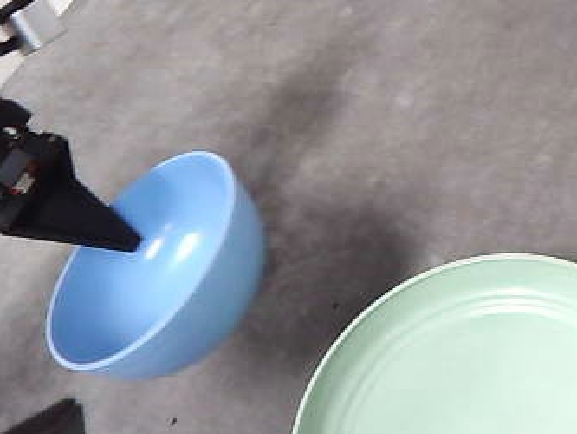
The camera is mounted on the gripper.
which direction does the bowl @ [160, 263] need to go to line up with the gripper, right or left as seen in the picture? right
Does a forward translation of 32in carry the gripper's fingertips past the point level with the bowl @ [160, 263]? Reply YES or NO. YES
